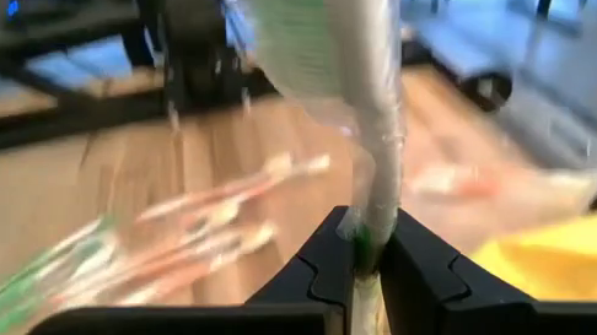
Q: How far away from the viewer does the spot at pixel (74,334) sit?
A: 3.6 cm
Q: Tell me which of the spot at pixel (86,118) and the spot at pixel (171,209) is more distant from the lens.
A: the spot at pixel (86,118)
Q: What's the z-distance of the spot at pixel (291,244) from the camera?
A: 40.3 cm
